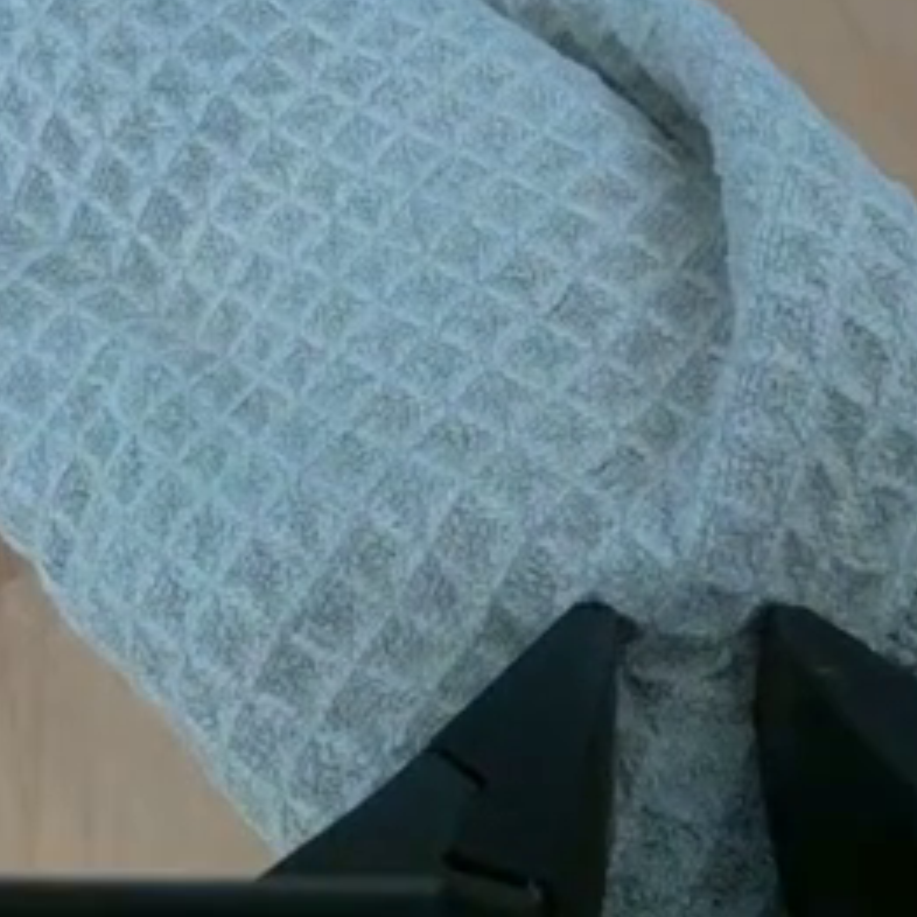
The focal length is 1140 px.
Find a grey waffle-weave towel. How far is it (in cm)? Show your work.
Position in the image: (393, 302)
Edge pixels: (147, 694), (807, 99)
Apparent size = sqrt((807 - 147)^2 + (694 - 99)^2) = 889 px
Physical size ≈ 9.6 cm
Distance from the camera = focal length * physical size / apparent size = 1140 * 9.6 / 889 = 12.3 cm
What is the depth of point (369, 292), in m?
0.126
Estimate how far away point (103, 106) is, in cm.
13.8
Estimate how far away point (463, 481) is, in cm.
11.5
